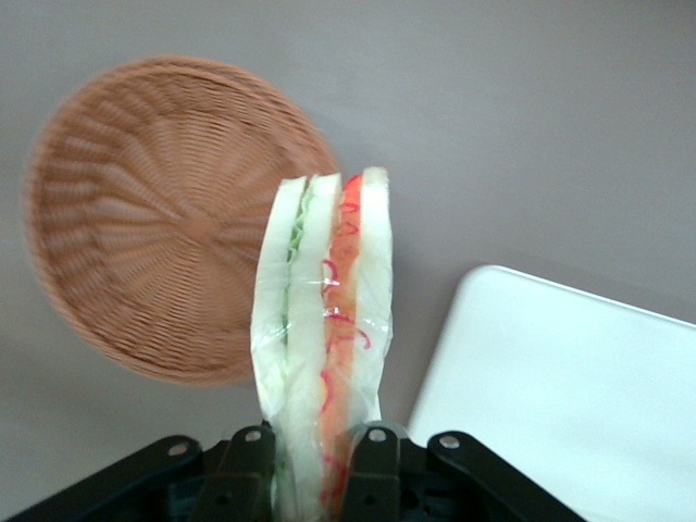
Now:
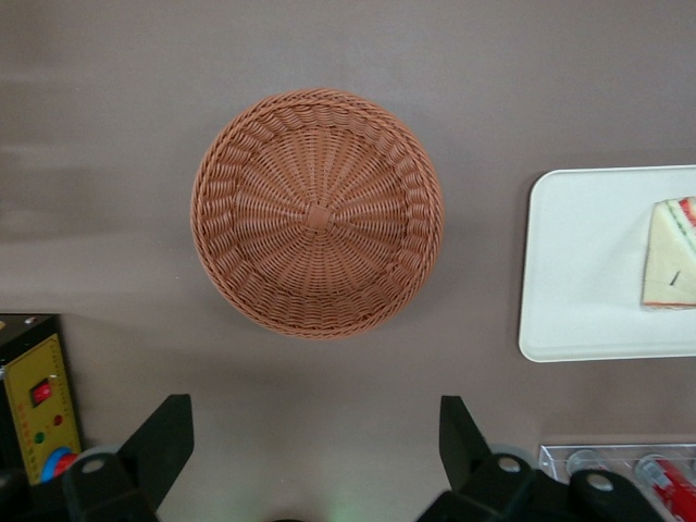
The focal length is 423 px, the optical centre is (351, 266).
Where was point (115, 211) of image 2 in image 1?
out of view
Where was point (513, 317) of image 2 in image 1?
[404, 421]
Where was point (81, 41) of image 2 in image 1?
out of view
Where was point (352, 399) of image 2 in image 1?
hidden
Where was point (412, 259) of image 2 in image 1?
hidden
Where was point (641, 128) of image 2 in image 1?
[607, 250]
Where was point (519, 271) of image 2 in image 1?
[425, 369]
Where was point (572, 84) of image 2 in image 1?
[546, 172]
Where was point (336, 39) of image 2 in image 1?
[287, 23]
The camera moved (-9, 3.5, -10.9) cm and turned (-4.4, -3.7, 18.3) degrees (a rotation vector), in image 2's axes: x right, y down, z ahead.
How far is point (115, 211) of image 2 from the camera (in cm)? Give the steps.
Same point in image 1: out of view, so can't triangulate
Depth ≈ 54.2 cm
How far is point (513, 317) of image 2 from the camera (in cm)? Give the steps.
Same point in image 1: (404, 421)
Lens distortion: small
Corrected for the turn = (404, 421) rotated by (4.4, 3.7, -18.3) degrees = (471, 359)
Shift in x = 471 - 513 = -42 px
Pixels from centre = 471 - 351 = 120 px
Depth = (focal length * move right - pixels from centre * move ahead) / shift = (423 * (-9) - 120 * (-10.9)) / (-42) = (-3807 - (-1308)) / (-42) = -2499 / (-42) = 59.5 cm
